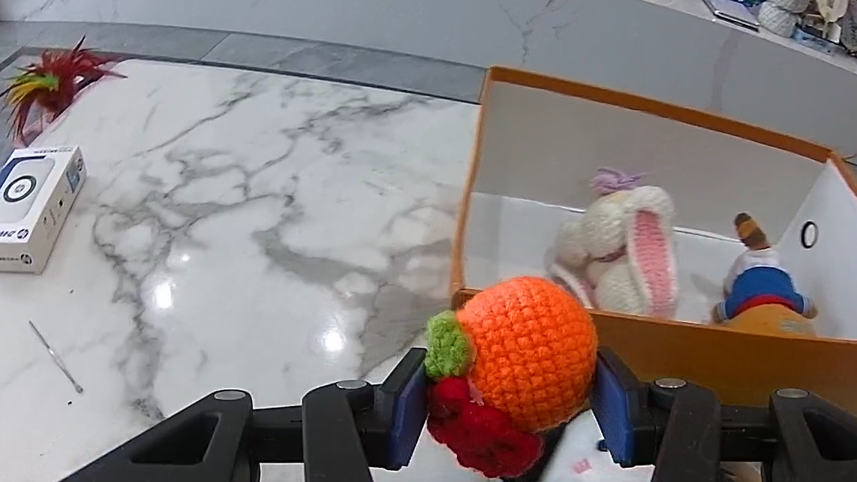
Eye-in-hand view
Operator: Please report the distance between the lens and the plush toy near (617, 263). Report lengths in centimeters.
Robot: 36.6
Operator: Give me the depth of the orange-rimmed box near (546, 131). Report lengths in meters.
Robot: 0.413
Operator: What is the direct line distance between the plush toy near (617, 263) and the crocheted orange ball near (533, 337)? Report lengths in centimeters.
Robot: 24.4
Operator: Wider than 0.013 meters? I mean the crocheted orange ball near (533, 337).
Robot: Yes.
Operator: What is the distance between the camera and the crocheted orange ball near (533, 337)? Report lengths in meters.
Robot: 0.131
